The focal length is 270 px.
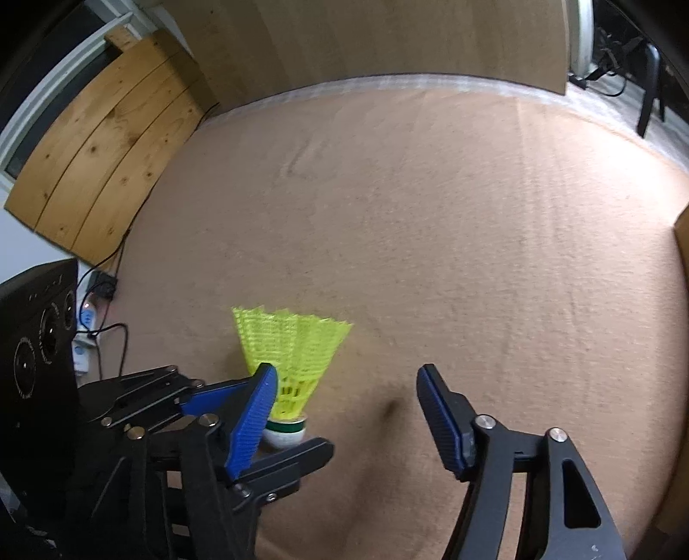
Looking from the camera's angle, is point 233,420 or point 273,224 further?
point 273,224

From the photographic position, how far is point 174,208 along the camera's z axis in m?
0.292

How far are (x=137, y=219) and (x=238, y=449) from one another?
0.474 m

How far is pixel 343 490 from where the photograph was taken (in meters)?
0.122

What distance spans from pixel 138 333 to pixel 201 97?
0.464m

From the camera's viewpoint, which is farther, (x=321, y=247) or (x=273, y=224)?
(x=273, y=224)

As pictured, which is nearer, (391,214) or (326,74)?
(391,214)

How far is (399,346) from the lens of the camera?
141mm

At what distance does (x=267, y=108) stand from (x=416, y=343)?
1.256ft

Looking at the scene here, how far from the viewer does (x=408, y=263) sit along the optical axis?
155 millimetres

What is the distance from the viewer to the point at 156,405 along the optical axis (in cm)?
10.8

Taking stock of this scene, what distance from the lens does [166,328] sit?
0.214m

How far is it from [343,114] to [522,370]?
28.0cm

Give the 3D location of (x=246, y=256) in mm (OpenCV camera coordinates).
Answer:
(-81, -35, 203)

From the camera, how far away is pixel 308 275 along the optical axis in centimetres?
17.6

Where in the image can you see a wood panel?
(387, 38)

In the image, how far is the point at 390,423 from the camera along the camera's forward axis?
0.420 ft

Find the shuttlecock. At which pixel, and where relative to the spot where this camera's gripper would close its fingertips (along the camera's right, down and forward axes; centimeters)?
[293,349], offset (-2.7, -1.2, -0.4)

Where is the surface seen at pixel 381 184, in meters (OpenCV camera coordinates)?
(0.026, -0.085, 0.182)
